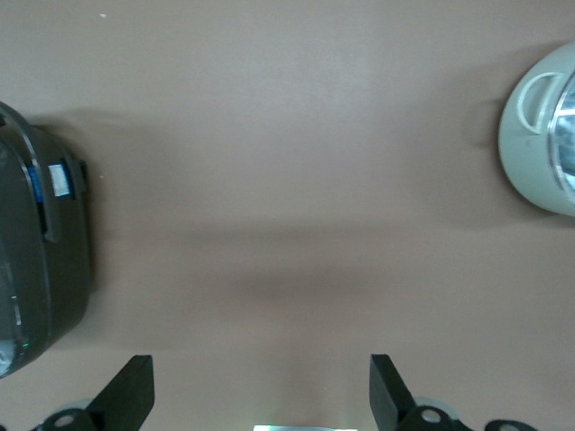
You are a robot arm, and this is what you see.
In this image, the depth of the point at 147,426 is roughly 27.7 in.
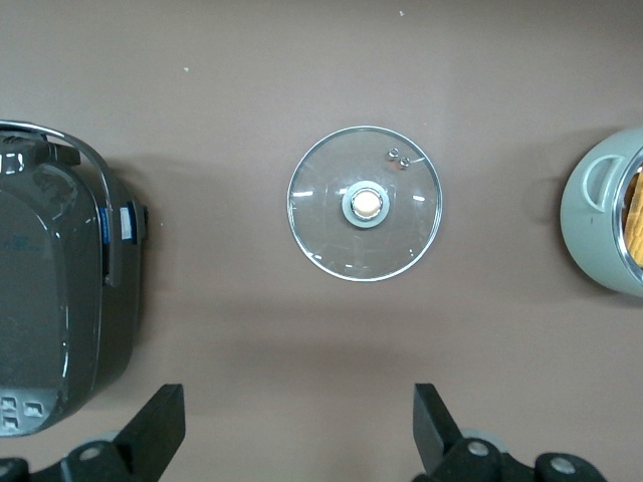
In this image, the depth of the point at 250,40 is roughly 23.3 in.
